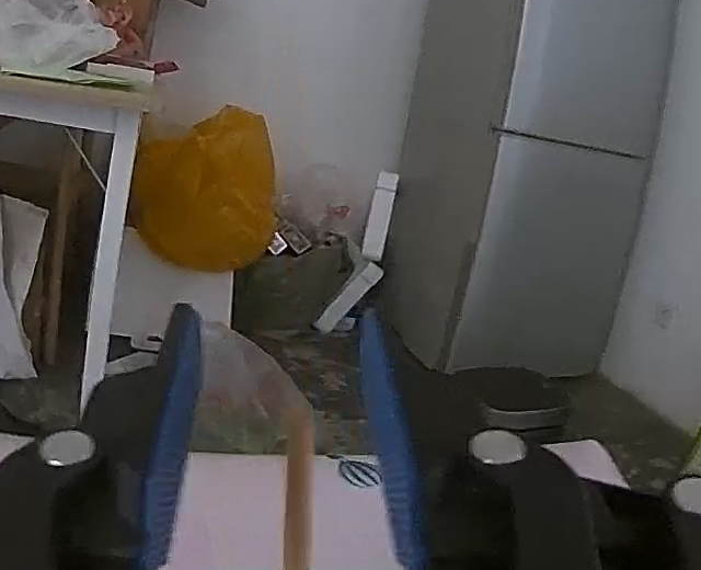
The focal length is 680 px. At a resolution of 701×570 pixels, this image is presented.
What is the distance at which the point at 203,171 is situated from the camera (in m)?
1.644

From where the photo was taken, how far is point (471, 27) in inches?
74.20

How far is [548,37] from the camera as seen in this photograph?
5.584 ft

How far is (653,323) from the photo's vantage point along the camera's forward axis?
1.994 metres

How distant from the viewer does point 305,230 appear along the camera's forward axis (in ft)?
6.540

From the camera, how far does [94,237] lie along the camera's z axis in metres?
1.645

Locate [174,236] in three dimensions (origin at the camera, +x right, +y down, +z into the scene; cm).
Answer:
(-43.9, -11.7, 164.8)

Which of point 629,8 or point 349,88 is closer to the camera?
point 629,8

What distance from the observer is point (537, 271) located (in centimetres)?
192.3

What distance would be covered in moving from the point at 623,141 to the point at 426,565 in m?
2.049

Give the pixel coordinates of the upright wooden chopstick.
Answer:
[295, 558]

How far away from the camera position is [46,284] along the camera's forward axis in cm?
148.0

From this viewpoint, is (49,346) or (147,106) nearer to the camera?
(147,106)

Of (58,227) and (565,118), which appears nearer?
(58,227)

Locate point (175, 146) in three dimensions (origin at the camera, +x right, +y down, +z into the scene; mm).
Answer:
(-441, -345, 1636)

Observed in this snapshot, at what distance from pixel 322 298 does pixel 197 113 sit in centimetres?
69.8

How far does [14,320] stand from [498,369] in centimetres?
113.2

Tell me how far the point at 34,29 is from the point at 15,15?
1.33 inches
